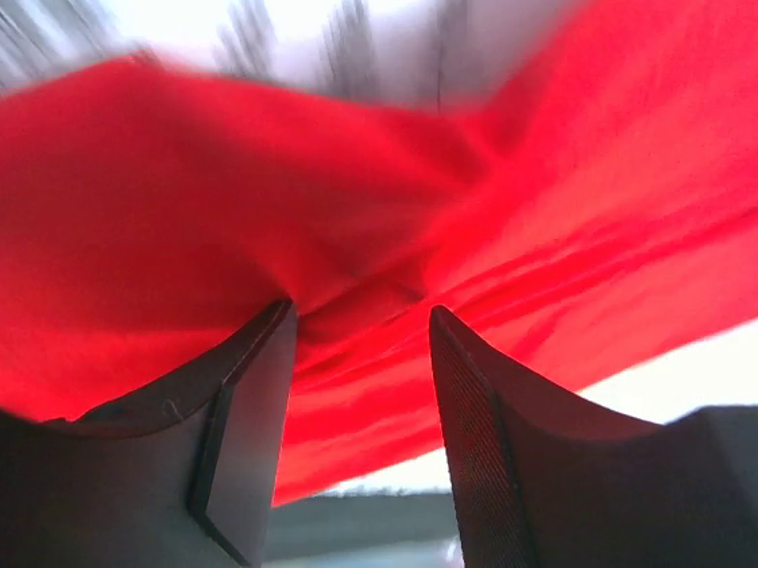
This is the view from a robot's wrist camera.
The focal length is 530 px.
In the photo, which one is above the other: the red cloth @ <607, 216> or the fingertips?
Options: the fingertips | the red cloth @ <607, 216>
the red cloth @ <607, 216>
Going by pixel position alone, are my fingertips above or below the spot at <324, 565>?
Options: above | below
above
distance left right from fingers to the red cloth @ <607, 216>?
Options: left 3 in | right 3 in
right 3 in
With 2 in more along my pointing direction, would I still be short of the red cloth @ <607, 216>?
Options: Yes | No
No
